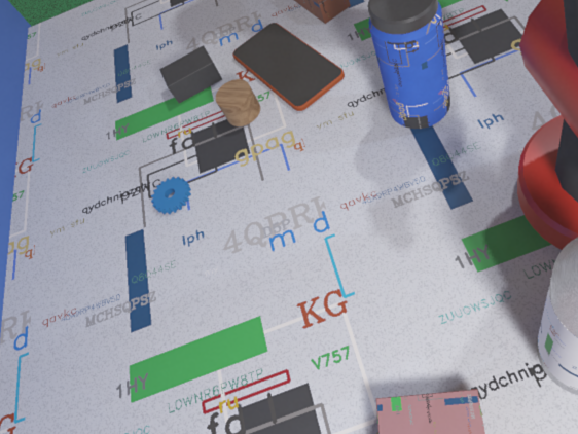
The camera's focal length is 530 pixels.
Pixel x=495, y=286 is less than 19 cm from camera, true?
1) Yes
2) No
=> 2
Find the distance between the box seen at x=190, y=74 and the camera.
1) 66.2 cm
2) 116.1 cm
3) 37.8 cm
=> 1
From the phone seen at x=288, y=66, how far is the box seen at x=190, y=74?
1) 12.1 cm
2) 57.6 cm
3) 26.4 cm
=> 1
